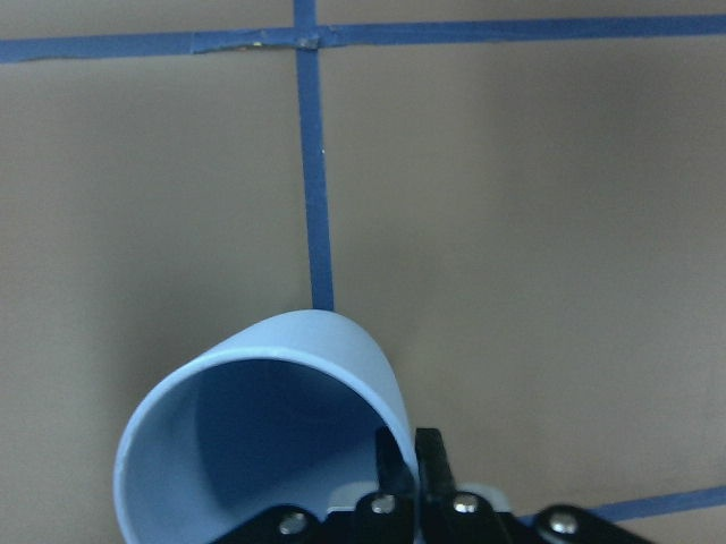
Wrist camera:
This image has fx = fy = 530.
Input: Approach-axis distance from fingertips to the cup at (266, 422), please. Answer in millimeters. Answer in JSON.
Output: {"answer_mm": 64}
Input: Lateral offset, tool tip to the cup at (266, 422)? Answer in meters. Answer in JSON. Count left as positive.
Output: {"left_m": 0.056}
